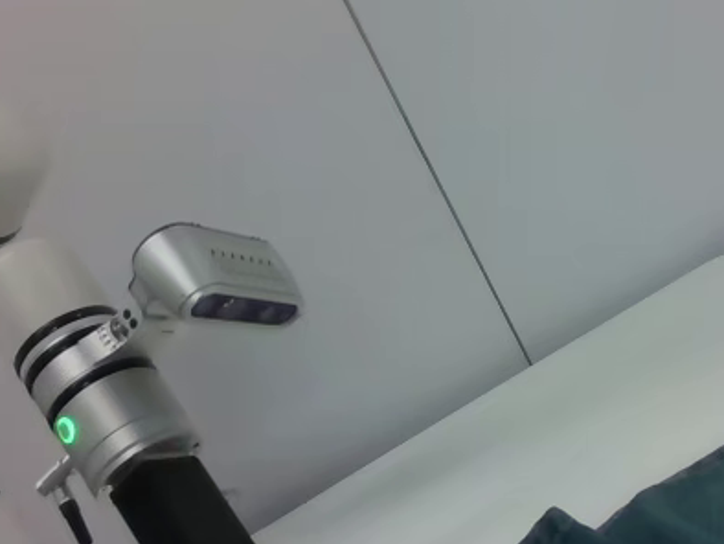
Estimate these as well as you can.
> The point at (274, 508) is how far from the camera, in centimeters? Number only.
86.6
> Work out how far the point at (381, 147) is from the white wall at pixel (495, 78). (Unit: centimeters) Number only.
10.5
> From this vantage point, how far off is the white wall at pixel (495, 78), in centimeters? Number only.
85.9
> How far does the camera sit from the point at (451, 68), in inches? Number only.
33.5
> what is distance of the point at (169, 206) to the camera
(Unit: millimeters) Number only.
821
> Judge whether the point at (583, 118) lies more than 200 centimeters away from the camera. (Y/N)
N
